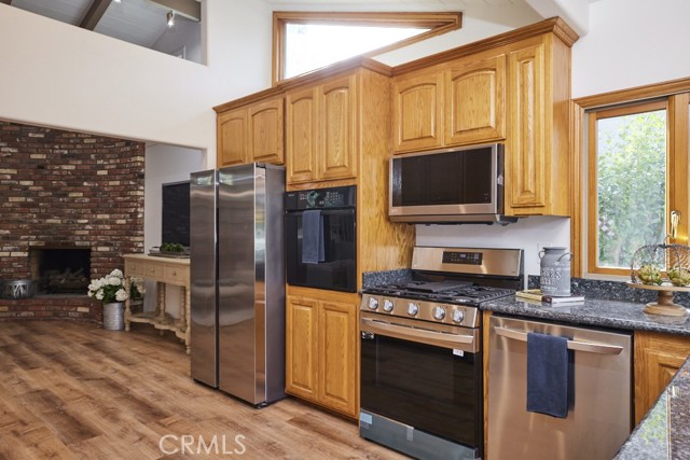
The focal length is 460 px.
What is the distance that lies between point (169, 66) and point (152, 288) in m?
3.27

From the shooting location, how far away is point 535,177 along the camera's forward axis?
2.51 m

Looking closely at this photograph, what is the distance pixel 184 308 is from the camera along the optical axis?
5035 millimetres

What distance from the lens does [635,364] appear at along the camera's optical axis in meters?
1.91

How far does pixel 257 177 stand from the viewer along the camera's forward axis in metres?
3.21

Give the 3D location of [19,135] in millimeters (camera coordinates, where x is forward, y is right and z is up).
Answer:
(6223, -4412, 1288)

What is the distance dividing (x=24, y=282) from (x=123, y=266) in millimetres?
1325

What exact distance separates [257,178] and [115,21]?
3.64 meters

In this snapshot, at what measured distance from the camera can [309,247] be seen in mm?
3115

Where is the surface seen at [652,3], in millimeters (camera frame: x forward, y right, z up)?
(2441, 1639, 1206)

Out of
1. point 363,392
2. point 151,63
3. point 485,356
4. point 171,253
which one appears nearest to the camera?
point 485,356

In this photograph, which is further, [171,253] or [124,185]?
[124,185]

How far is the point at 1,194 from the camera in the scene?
6.16 m

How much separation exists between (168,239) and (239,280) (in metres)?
3.06

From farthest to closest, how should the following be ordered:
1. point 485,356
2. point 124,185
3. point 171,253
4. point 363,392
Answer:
point 124,185
point 171,253
point 363,392
point 485,356

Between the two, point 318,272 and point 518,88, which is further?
point 318,272

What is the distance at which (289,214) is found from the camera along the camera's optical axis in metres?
3.32

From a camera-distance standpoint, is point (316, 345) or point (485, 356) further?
point (316, 345)

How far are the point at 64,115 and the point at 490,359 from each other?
333cm

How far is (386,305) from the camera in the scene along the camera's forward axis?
2.68 m

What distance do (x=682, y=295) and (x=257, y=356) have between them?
255 cm

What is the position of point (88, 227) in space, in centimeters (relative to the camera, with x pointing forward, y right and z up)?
(630, -352, 3)

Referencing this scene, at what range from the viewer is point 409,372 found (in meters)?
2.59
